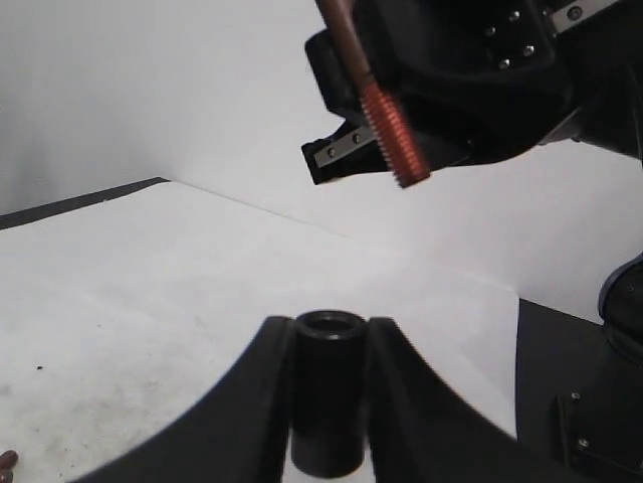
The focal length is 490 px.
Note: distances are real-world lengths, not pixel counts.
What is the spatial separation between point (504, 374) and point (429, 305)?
13.0 centimetres

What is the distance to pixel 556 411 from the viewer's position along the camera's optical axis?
0.453m

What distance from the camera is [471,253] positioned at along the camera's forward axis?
68.5 centimetres

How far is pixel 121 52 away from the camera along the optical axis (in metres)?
0.775

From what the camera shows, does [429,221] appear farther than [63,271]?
Yes

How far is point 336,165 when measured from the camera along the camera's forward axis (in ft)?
0.715

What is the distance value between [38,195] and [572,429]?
926 mm

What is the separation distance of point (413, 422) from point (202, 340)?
40.8 cm

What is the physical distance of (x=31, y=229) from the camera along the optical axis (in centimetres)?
59.4

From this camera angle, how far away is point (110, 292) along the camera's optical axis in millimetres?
500

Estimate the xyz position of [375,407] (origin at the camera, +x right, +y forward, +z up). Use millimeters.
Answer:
(11, 100, -37)

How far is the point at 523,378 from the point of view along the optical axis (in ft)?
1.617

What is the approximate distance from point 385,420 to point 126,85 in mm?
814

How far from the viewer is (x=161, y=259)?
585 mm

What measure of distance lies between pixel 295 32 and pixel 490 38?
0.563 metres

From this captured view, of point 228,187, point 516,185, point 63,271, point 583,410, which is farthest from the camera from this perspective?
point 228,187

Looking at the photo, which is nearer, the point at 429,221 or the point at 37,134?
the point at 429,221

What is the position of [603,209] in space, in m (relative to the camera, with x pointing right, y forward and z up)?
(0.340, 0.607, 0.012)

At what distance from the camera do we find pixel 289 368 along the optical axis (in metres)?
0.106

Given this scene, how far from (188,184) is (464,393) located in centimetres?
55.1

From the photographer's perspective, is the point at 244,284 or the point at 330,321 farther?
the point at 244,284

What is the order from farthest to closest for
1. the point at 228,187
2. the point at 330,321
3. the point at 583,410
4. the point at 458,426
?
the point at 228,187 > the point at 583,410 > the point at 330,321 > the point at 458,426

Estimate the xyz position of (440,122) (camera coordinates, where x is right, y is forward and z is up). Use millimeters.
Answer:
(35, 145, 29)
